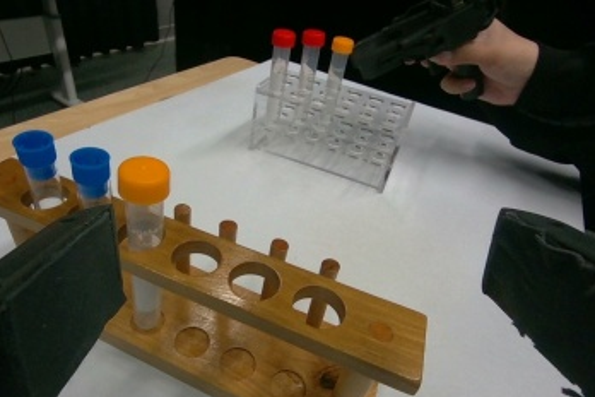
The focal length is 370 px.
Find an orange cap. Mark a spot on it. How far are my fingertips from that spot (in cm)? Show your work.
Where the fingertips would meet: pixel (298, 230), depth ≈ 11.4 cm
Orange cap: pixel (144, 175), depth ≈ 15.1 cm
Ahead = object depth - fingertip depth = 15.1 - 11.4 = 3.7 cm
Right of the fingertips ≈ -5.9 cm
Down from the fingertips ≈ -2.0 cm
Distance = √(ahead² + right² + down²) = √(3.7² + (-5.9)² + (-2.0)²) = 7.2 cm
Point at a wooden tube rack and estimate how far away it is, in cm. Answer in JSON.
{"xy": [265, 356], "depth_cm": 21.3}
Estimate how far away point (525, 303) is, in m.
0.08
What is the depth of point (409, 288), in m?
0.28
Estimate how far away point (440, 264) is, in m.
0.31
